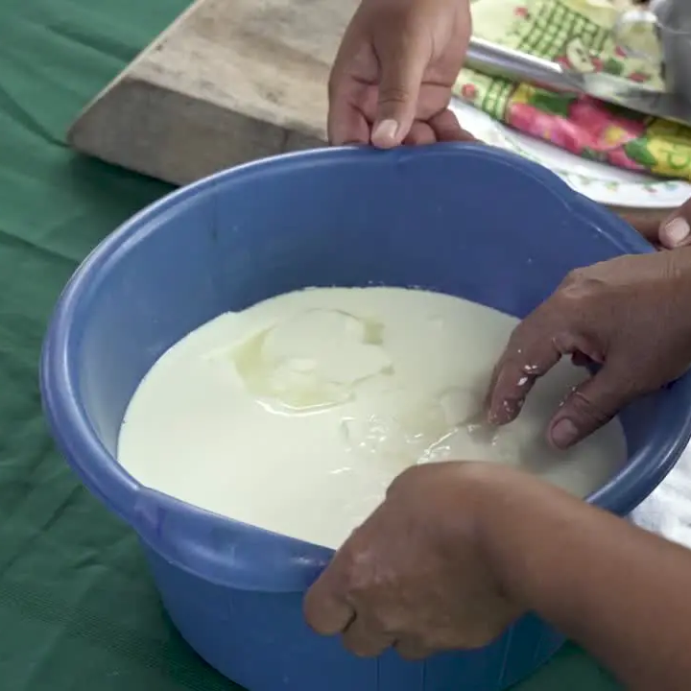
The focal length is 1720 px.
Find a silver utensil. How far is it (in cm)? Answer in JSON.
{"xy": [600, 88], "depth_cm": 121.3}
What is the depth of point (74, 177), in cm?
118.8
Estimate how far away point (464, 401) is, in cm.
102.2
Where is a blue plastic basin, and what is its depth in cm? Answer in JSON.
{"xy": [297, 249], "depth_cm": 106.5}
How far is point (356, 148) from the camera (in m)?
1.02
